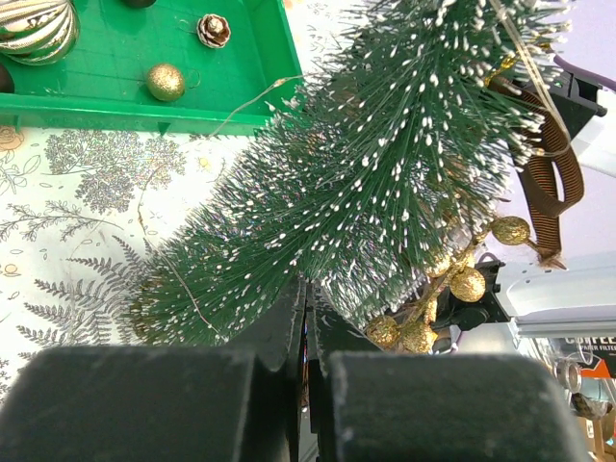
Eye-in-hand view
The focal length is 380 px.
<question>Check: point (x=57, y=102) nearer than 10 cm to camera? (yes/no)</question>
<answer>No.</answer>
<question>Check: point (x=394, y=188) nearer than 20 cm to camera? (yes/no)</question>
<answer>Yes.</answer>
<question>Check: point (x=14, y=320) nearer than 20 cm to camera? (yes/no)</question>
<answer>No.</answer>
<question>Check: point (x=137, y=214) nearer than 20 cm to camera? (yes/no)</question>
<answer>No.</answer>
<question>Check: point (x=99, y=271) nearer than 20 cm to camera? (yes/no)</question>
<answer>No.</answer>
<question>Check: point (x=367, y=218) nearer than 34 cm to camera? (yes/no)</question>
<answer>Yes.</answer>
